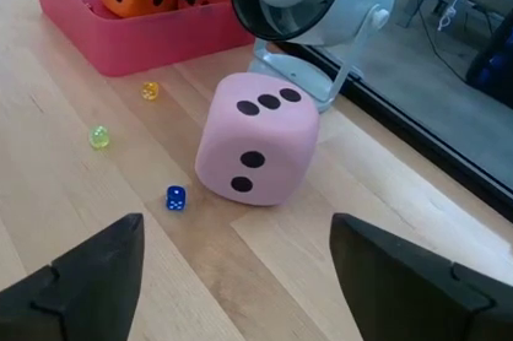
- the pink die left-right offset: 25 mm to the right.
